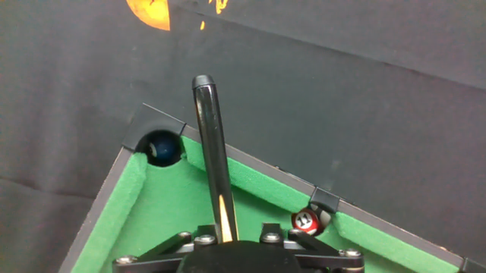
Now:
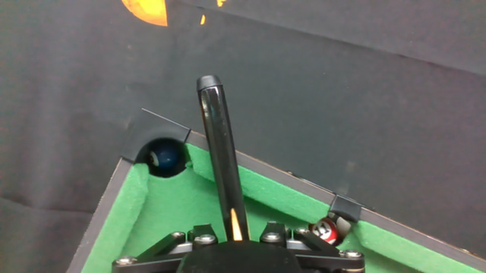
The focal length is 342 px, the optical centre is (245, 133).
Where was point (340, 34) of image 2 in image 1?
[329, 42]
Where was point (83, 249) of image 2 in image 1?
[85, 228]
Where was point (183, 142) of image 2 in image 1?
[179, 134]
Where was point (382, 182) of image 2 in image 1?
[364, 180]
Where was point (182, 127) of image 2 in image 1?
[178, 121]
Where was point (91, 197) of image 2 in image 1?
[94, 184]
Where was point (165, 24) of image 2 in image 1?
[168, 29]
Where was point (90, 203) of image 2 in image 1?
[93, 190]
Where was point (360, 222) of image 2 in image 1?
[338, 213]
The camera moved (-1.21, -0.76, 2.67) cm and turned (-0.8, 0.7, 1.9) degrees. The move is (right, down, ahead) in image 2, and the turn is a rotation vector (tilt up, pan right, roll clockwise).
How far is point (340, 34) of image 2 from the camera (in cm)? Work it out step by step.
In image 1: (329, 42)
Lens distortion: small
Without the rotation = (329, 42) rotated by (0.8, -0.7, -1.9) degrees = (322, 34)
Disparity in x = 322 - 340 = -18 px
Pixels from centre = 322 - 245 = 77 px
Depth = (focal length * move right - pixels from centre * move ahead) / disparity = (342 * (-1.21) - 77 * 2.67) / (-18) = (-413.82 - 205.59) / (-18) = -619.41 / (-18) = 34.4 cm
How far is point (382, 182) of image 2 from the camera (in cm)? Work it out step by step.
In image 1: (364, 180)
Lens distortion: small
Without the rotation = (364, 180) rotated by (0.8, -0.7, -1.9) degrees = (361, 171)
Disparity in x = 361 - 382 = -21 px
Pixels from centre = 361 - 245 = 116 px
Depth = (focal length * move right - pixels from centre * move ahead) / disparity = (342 * (-1.21) - 116 * 2.67) / (-21) = (-413.82 - 309.72) / (-21) = -723.54 / (-21) = 34.5 cm
